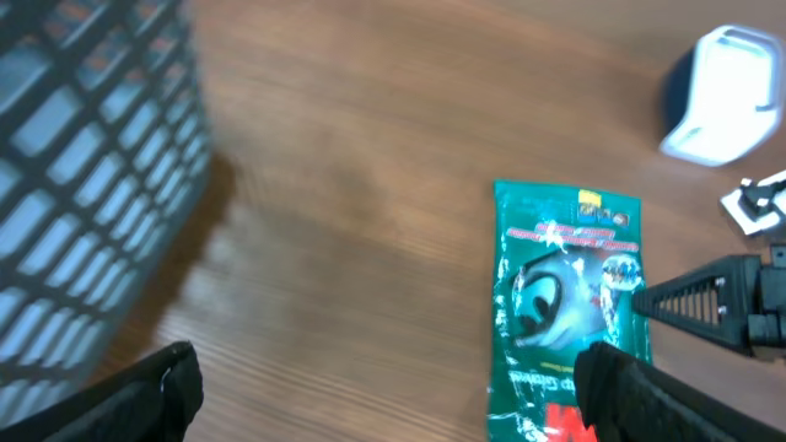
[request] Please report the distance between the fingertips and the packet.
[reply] ~31.3 cm
